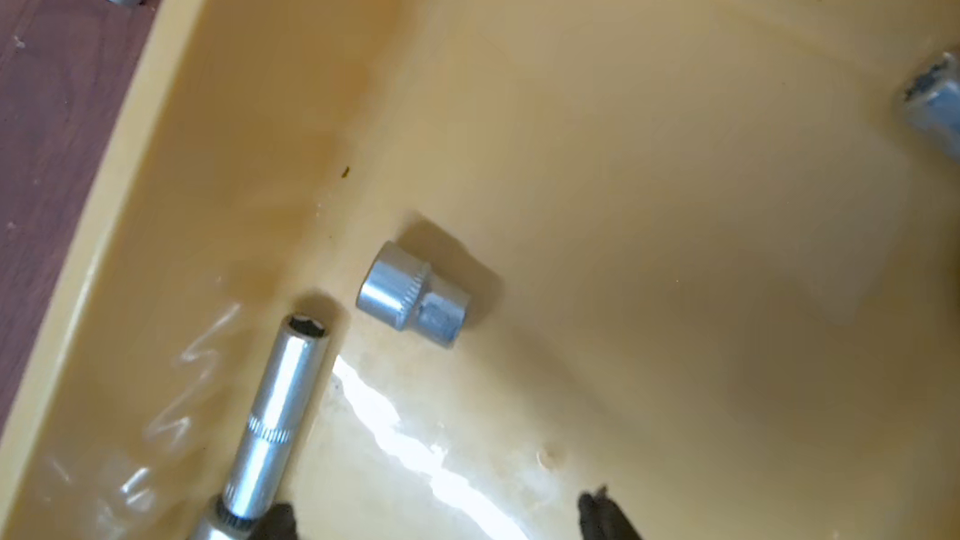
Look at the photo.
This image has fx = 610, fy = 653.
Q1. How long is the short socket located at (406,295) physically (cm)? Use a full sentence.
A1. The span of the short socket located at (406,295) along its longest direction is 2.2 centimeters.

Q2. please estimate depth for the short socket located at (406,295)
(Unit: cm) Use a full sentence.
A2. The depth of the short socket located at (406,295) is 12.8 centimeters.

